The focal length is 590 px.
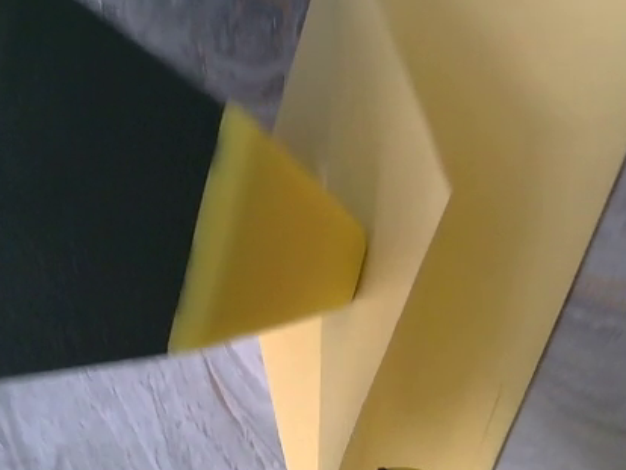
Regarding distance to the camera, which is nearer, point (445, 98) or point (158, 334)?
point (158, 334)

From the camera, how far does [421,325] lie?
0.128 m

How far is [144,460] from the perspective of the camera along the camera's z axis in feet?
0.663

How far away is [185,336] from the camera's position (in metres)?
0.082

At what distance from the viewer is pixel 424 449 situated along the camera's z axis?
0.407ft

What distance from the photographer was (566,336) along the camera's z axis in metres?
0.106

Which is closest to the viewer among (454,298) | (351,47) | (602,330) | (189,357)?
(602,330)

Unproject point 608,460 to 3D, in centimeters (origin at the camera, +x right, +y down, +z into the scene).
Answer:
(5.1, 3.9, 9.8)

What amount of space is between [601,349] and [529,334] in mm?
13

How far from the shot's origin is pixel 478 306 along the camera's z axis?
0.119 metres

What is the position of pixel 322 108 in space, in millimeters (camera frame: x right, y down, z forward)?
(3, -33, 157)

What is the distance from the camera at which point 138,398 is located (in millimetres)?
208

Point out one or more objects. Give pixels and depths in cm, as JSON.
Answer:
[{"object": "paper", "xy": [534, 92], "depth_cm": 11.6}]

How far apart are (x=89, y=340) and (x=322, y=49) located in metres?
0.107

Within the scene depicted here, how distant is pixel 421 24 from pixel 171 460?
5.94 inches

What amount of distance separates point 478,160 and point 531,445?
0.187 ft

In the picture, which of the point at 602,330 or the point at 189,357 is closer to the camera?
the point at 602,330

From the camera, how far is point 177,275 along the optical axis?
8.1 centimetres
